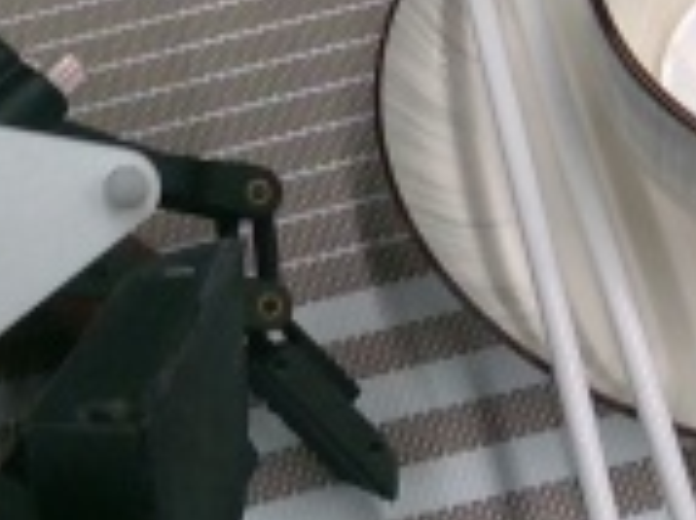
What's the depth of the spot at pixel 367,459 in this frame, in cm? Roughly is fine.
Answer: I'd say 21cm.
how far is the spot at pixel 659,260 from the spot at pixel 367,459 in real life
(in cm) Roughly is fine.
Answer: Around 8cm, point to point.
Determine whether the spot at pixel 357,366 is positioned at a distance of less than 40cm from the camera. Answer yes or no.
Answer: yes
